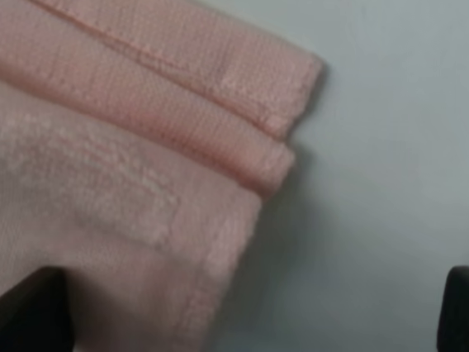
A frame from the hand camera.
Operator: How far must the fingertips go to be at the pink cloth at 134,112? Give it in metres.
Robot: 0.047
